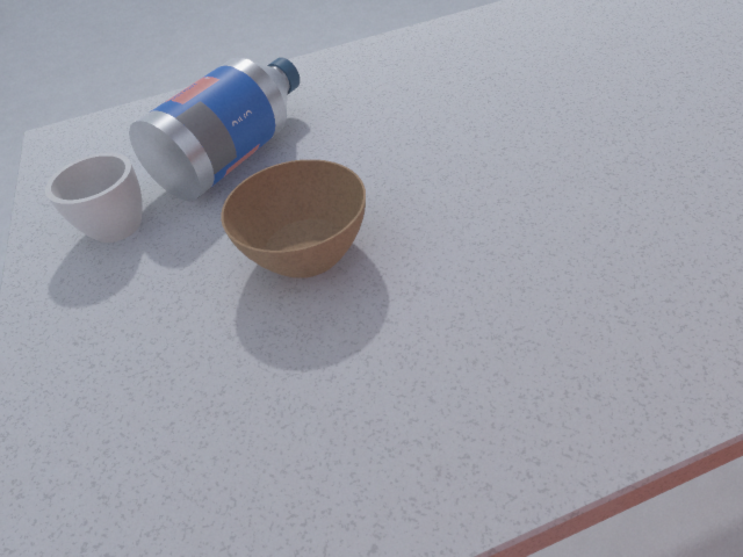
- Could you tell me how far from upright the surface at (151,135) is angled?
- Approx. 0 degrees.
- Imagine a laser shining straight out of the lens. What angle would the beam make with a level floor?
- Approx. 46 degrees.
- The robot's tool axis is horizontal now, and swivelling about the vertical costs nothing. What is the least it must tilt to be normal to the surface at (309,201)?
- Approx. 31 degrees.
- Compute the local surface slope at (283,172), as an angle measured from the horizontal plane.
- Approx. 79 degrees.
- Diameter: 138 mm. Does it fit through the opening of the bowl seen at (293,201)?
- No.
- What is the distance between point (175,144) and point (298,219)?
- Approx. 101 mm.
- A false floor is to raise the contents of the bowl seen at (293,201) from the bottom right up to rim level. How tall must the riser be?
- Approx. 38 mm.
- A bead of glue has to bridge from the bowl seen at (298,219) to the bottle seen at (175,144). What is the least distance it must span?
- Approx. 51 mm.
